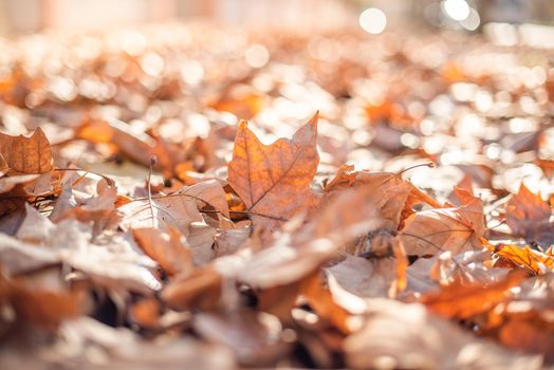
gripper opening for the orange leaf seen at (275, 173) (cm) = 11
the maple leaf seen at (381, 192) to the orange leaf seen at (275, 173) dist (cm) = 10
